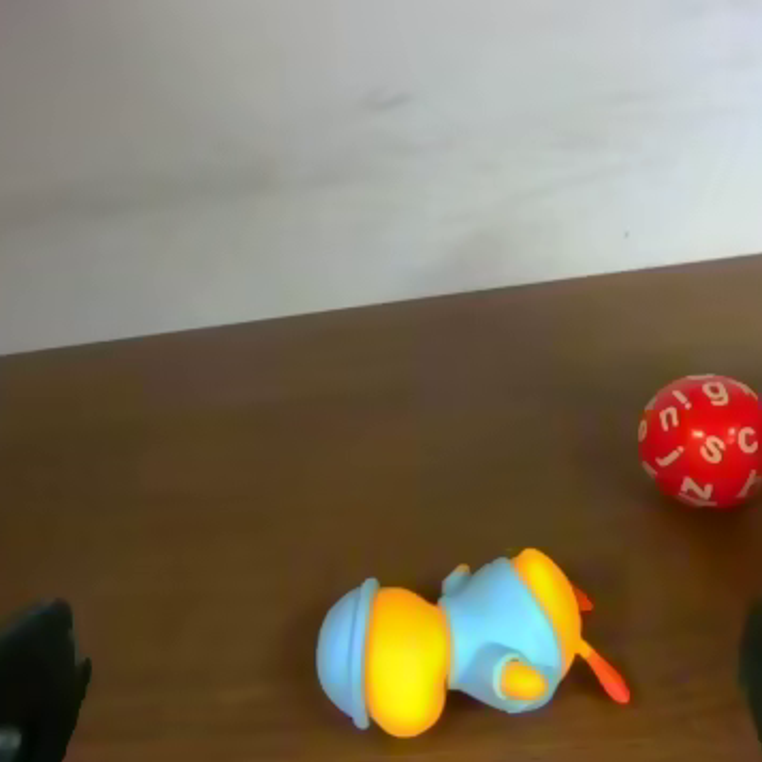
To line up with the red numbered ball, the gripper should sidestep right.
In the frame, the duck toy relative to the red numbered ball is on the left.
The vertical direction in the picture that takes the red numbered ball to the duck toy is down.
